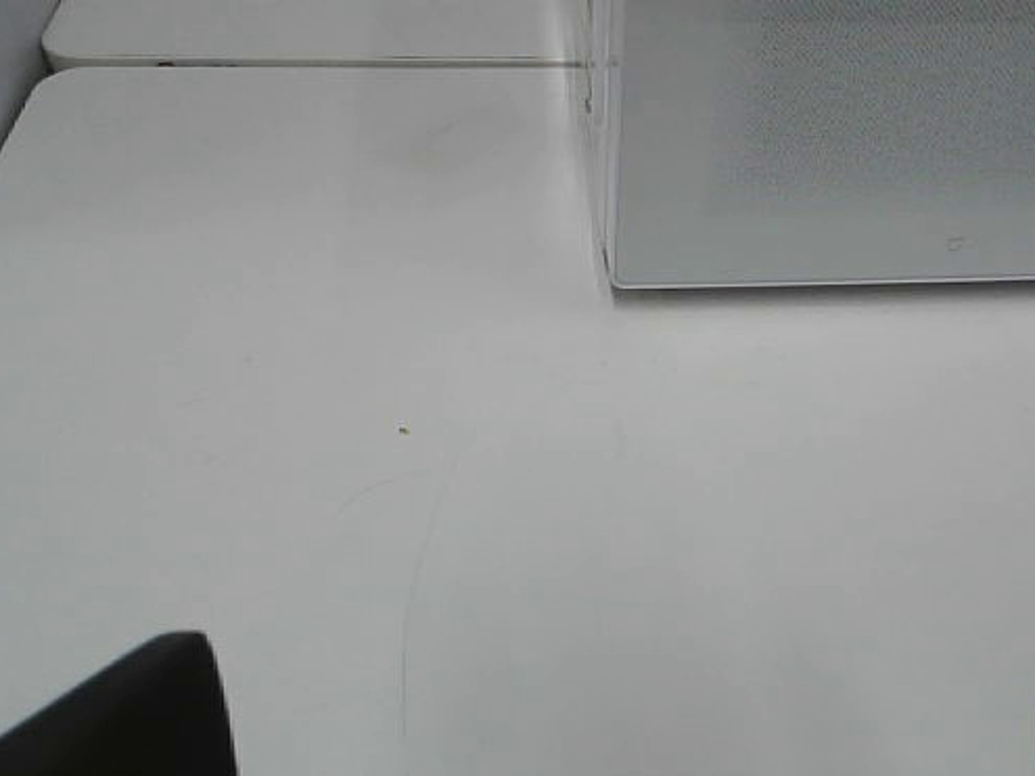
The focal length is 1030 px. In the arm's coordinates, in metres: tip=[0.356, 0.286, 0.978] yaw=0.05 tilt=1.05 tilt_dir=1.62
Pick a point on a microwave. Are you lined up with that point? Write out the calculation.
Microwave: pixel (937, 145)
Spot straight below the gripper: below the image
Error right in the image ≈ 0.144 m
Error up in the image ≈ 0.367 m
Image right, in the arm's axes = (cos(yaw), sin(yaw)) = (cos(0.05), sin(0.05)) = (0.999, 0.050)
Image up, in the arm's axes = (-sin(yaw), cos(yaw)) = (-0.050, 0.999)
Move = error right · image right + error up · image up = 0.144 · (0.999, 0.050) + 0.367 · (-0.050, 0.999) = (0.126, 0.374) m
New position = tip + move = (0.356, 0.286) + (0.126, 0.374) = (0.482, 0.660) m
Length of the move = √(0.126² + 0.374²) = 0.395 m
Lined up (within 0.02 m)? 0.395 ≥ 0.02, so no
